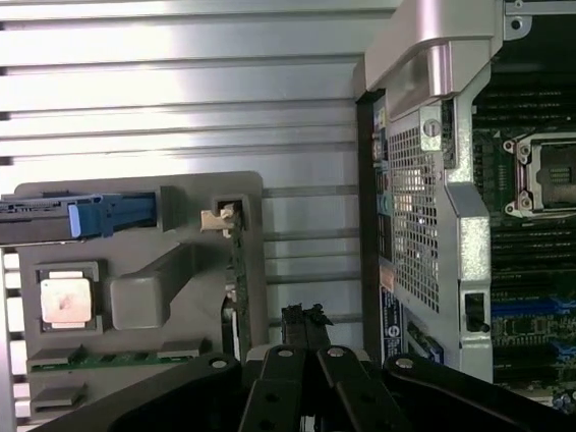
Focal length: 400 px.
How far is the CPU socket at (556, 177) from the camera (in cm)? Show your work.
True span ≈ 7.5 cm
Edge pixels: (555, 132), (558, 217)
Apparent span = √((558 − 555)² + (217 − 132)²) = 85 px
Depth = focal length × true span / apparent span = 400 × 7.5 / 85 = 35.3 cm
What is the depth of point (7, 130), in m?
0.357
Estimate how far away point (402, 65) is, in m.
0.247
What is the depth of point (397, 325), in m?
0.355
